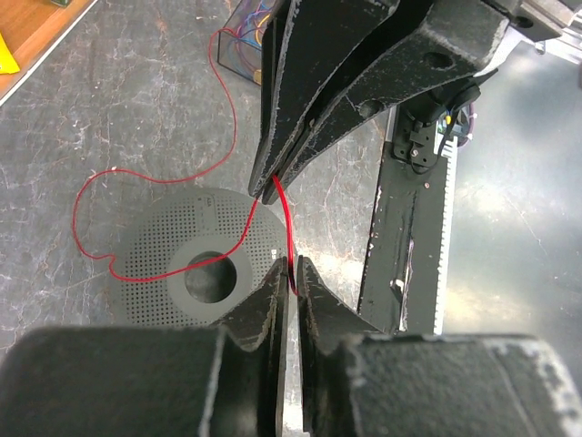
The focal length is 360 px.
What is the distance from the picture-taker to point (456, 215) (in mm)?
560

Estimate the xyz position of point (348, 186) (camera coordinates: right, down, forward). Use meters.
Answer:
(0.076, -0.049, 0.525)

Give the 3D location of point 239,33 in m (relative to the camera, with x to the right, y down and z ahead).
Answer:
(-0.087, -0.284, 0.540)

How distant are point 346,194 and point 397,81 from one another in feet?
1.373

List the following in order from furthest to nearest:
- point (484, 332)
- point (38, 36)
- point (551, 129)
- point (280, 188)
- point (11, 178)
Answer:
point (551, 129) → point (38, 36) → point (11, 178) → point (280, 188) → point (484, 332)

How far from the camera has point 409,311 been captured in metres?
0.497

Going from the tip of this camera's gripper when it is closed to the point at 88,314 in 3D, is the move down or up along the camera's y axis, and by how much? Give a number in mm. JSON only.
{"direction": "down", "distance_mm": 88}

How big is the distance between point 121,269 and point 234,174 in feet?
0.629

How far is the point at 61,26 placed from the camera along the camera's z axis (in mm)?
465

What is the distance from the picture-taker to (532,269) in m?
0.571

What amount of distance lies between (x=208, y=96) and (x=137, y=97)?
94 mm

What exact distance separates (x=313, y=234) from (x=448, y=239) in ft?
0.710

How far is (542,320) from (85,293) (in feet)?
2.117

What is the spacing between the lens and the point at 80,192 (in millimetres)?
428

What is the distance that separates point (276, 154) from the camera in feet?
0.486

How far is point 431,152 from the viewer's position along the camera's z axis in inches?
22.42

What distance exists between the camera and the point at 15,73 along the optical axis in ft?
1.418

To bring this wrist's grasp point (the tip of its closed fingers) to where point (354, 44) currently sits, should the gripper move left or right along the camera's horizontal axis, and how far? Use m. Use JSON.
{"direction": "right", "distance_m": 0.018}

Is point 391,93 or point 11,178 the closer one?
point 391,93

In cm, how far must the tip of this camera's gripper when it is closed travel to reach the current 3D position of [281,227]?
26.4

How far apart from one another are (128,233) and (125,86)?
0.744 ft

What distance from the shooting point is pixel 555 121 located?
0.673 metres

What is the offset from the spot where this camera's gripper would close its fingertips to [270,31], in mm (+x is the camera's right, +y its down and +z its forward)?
(-9, -101, 5)

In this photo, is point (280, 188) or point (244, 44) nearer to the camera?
point (280, 188)

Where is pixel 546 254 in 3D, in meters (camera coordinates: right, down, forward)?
(0.413, 0.058, 0.585)

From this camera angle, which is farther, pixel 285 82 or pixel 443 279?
pixel 443 279

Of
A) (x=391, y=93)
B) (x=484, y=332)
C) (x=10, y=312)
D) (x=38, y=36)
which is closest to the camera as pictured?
(x=484, y=332)
